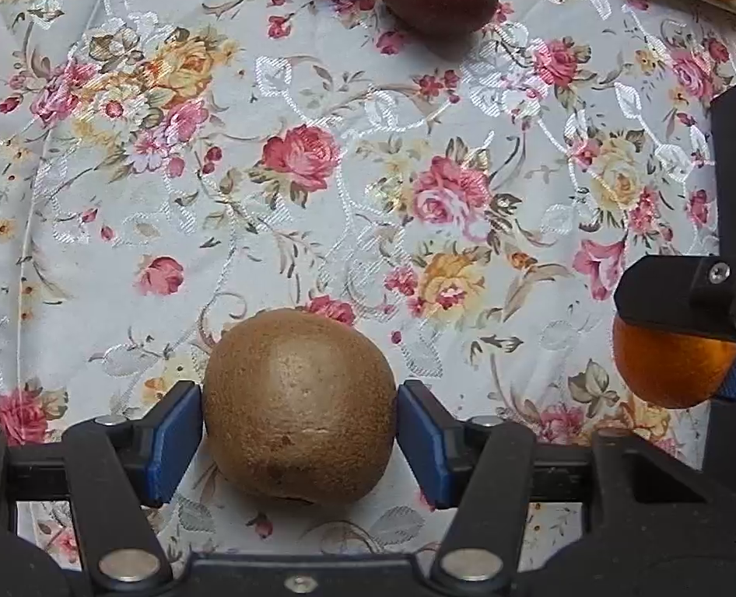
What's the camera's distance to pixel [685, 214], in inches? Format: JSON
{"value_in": 8.6}
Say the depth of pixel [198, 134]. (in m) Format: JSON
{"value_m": 0.182}
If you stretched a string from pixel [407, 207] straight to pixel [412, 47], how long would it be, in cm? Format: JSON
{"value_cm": 6.4}
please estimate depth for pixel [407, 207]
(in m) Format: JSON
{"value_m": 0.194}
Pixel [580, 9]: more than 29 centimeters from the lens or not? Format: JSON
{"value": false}
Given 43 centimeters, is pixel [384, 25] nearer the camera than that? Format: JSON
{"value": true}
